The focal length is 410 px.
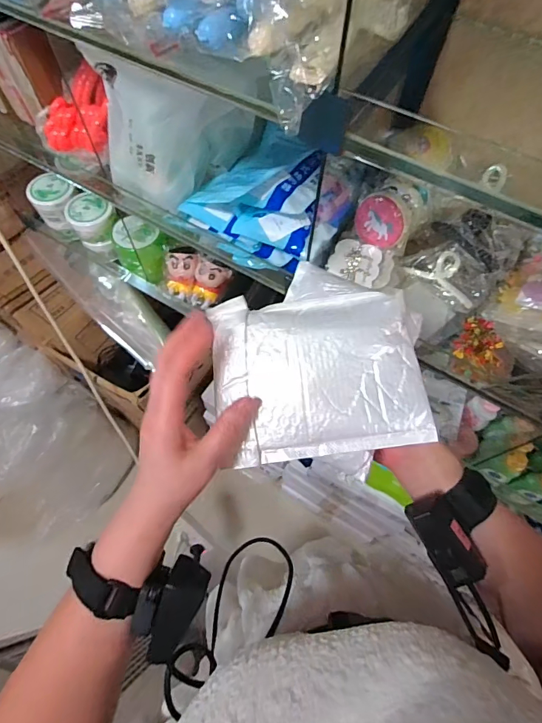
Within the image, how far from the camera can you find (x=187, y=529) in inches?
41.13

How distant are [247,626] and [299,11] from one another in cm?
54.6

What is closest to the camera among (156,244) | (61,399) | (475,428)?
(475,428)

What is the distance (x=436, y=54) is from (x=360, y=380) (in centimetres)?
41.3

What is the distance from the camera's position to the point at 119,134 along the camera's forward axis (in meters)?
0.501

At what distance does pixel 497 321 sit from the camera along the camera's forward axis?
523 millimetres

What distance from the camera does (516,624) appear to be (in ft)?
1.116

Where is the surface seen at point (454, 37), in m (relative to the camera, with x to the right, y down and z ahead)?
(0.204, -0.362, 0.436)

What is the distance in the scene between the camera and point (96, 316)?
95.8 centimetres

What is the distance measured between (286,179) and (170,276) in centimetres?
37.1

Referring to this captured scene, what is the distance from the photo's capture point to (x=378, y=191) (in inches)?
20.64

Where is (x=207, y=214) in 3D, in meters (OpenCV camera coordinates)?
(-0.089, -0.210, 0.567)

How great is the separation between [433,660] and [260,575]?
555 mm

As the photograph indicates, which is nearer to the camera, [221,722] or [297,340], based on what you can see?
[221,722]

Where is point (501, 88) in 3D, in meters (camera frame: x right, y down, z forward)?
(0.264, -0.314, 0.452)

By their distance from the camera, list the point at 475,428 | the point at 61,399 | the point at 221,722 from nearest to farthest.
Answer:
the point at 221,722 → the point at 475,428 → the point at 61,399

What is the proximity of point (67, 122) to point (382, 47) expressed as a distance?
50.7 centimetres

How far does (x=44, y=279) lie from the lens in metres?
1.018

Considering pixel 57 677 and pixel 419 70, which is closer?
pixel 57 677

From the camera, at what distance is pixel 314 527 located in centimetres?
126.0

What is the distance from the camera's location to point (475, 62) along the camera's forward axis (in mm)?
444

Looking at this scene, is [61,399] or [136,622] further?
[61,399]

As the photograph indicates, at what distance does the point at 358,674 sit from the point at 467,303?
1.479ft
